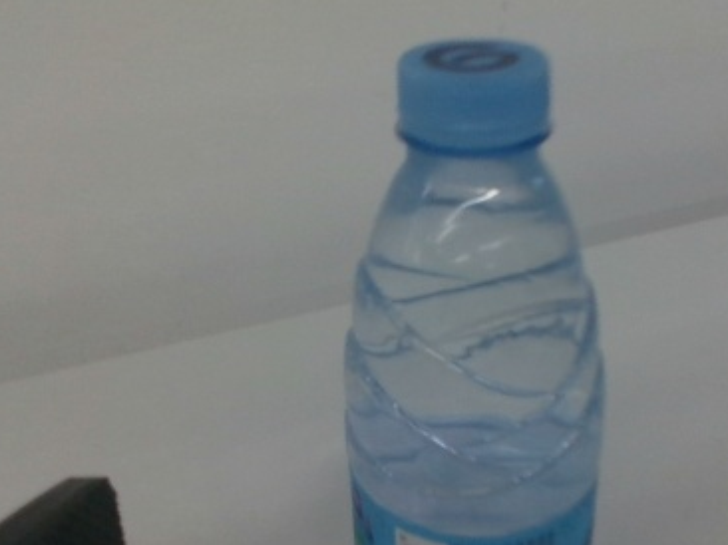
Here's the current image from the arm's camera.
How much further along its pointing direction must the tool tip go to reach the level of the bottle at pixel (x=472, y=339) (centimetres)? 8.4
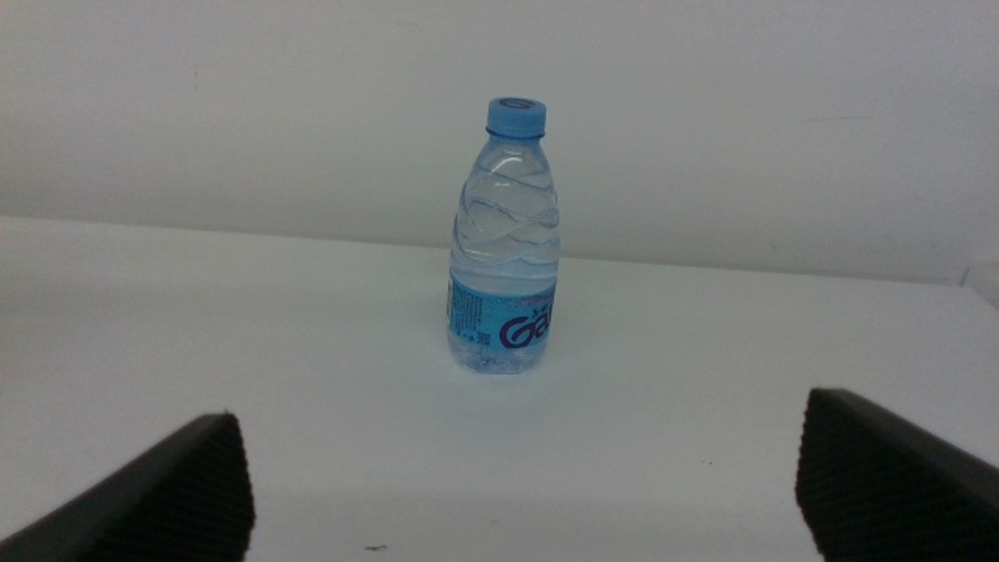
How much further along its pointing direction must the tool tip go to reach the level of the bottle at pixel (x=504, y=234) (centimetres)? 27.0
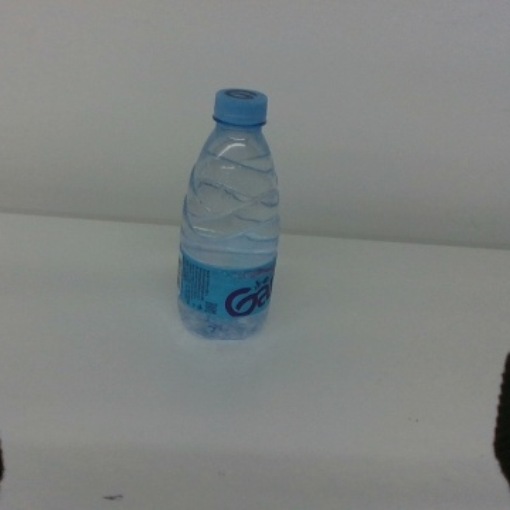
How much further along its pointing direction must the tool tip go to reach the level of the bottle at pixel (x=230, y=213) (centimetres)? 27.1
